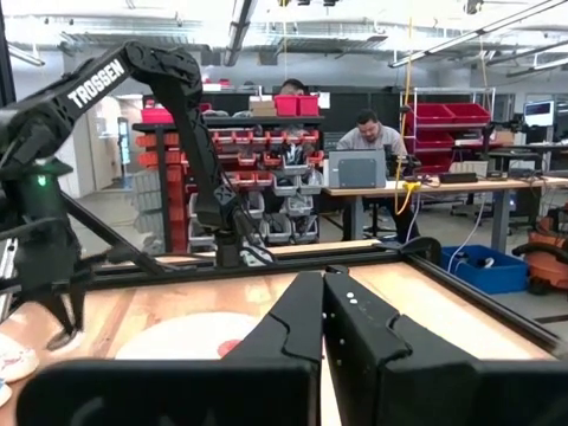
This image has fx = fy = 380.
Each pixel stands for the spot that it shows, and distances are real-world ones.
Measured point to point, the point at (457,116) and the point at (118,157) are 3.86 m apart.
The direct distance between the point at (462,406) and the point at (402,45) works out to 5.31 m.
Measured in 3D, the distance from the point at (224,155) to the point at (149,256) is 1.58 m.
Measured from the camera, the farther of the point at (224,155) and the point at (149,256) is the point at (224,155).
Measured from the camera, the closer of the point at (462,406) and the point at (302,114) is the point at (462,406).
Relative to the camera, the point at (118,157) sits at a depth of 4.77 m.
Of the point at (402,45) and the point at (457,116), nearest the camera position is the point at (457,116).
